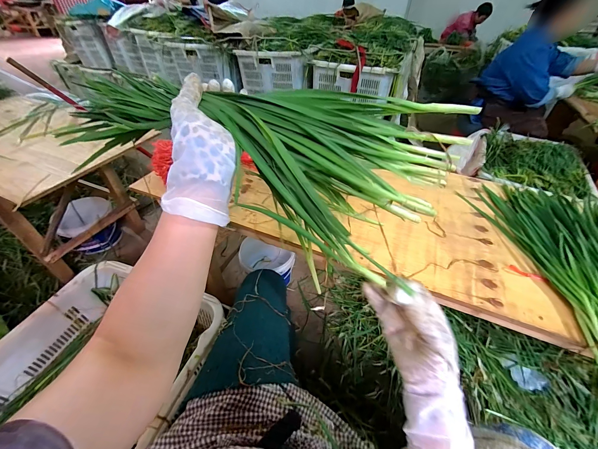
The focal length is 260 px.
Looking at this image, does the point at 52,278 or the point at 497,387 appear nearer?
the point at 497,387

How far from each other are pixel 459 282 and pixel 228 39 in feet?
5.93

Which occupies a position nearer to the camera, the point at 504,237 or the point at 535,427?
the point at 504,237

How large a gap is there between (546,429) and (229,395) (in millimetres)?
1021

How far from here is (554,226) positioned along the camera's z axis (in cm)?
57.8

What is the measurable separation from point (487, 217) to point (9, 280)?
174.2 cm

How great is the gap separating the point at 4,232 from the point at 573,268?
2.01 meters

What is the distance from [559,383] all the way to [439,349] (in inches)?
42.09

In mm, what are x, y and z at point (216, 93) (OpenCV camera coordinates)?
(-96, -152, 302)

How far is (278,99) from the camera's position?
28.2cm

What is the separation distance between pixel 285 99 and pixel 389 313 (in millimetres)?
284

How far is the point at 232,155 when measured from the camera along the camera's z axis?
0.873ft

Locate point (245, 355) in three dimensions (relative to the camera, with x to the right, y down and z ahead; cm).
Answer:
(-10.3, 25.3, 50.4)

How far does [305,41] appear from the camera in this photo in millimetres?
1508

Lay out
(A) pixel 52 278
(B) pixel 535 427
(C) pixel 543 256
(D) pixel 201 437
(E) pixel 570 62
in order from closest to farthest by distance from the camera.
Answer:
1. (D) pixel 201 437
2. (C) pixel 543 256
3. (B) pixel 535 427
4. (A) pixel 52 278
5. (E) pixel 570 62

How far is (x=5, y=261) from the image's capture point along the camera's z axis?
3.620 ft

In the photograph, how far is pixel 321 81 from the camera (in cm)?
149.3

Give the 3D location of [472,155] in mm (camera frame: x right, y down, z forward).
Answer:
(1049, -419, 1578)

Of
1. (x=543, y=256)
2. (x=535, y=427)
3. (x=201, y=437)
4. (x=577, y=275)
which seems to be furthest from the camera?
(x=535, y=427)

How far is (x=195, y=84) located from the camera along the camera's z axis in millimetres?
295

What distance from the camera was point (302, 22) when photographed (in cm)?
230.5

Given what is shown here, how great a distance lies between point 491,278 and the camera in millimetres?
501

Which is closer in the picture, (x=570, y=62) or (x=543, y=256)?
(x=543, y=256)
